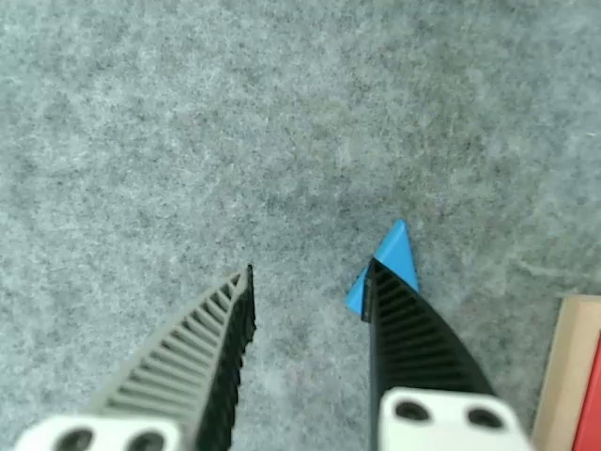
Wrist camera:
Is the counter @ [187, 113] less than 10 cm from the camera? no
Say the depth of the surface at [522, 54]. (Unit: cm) Close to 14 cm.
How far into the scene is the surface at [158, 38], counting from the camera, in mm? That's 132 mm.
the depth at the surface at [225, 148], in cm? Estimated at 14 cm.
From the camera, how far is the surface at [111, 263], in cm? About 14 cm.
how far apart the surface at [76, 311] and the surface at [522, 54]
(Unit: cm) 17 cm
